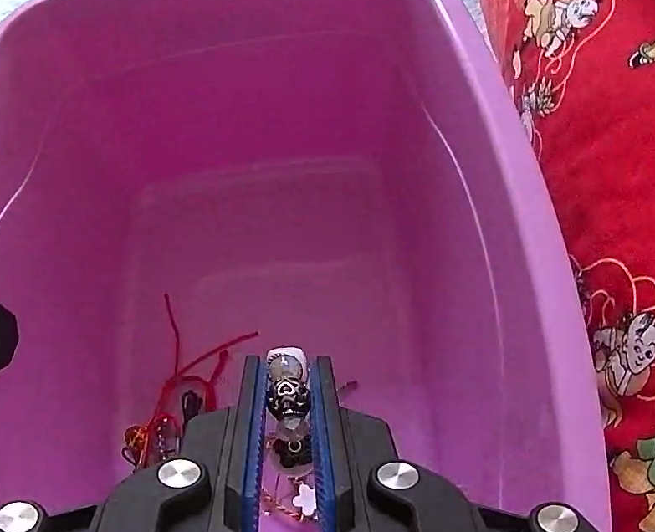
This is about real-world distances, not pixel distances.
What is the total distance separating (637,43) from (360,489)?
0.215m

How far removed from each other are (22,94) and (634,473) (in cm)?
34.7

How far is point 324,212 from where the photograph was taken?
36.9 centimetres

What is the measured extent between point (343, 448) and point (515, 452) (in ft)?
0.348

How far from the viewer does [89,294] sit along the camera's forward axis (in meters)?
0.314

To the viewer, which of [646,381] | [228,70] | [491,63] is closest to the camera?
[646,381]

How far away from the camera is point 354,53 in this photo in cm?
29.2

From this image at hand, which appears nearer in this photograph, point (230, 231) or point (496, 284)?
point (496, 284)

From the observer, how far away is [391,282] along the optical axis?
344mm

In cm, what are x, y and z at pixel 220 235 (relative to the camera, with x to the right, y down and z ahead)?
(-7.8, -2.2, 36.8)

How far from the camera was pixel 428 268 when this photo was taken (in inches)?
11.37

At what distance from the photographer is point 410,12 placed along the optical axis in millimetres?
233

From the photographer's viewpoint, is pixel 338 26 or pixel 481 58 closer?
pixel 481 58

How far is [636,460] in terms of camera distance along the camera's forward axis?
0.490 ft

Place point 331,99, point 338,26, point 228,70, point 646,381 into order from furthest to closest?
point 331,99
point 228,70
point 338,26
point 646,381

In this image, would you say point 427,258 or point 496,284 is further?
point 427,258

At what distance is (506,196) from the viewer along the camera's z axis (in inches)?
6.42

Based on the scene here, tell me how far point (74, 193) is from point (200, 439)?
0.267m

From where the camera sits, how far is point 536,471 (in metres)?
0.144

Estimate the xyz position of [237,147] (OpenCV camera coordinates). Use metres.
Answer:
(-0.065, -0.086, 0.365)

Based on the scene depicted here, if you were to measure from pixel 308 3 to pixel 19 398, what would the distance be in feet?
0.870

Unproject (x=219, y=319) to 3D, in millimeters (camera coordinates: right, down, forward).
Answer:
(-73, 36, 343)

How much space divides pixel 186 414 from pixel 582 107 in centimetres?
28.9
